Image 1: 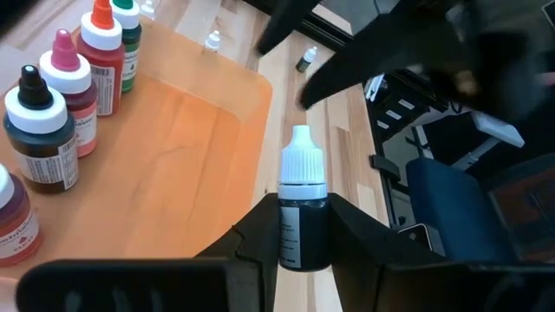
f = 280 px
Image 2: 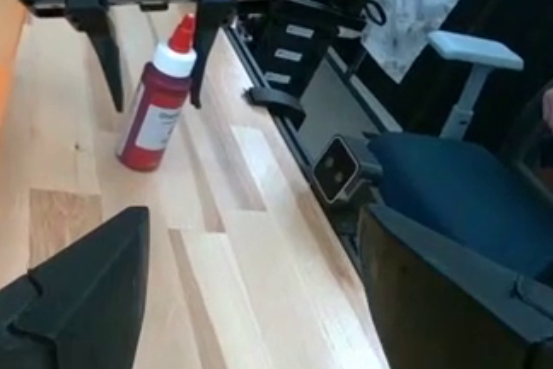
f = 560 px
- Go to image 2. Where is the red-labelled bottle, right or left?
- Left
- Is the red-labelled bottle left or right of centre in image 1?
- Left
